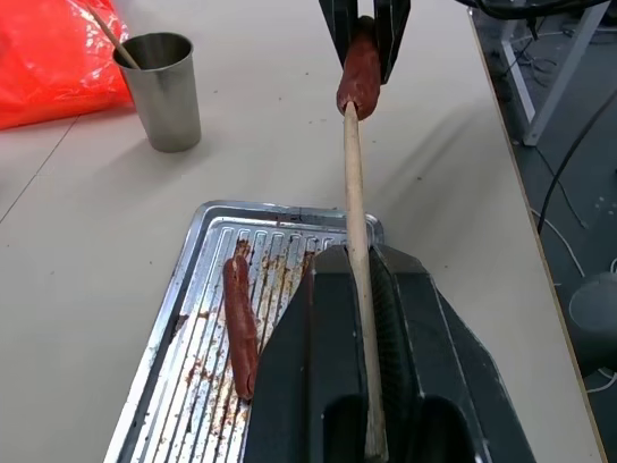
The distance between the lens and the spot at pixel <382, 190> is 37.0 centimetres.
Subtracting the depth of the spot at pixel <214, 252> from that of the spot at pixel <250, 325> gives -5.5 centimetres.
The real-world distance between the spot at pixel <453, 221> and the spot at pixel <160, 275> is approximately 22.1 centimetres.
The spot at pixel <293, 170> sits 38.6 centimetres from the camera.
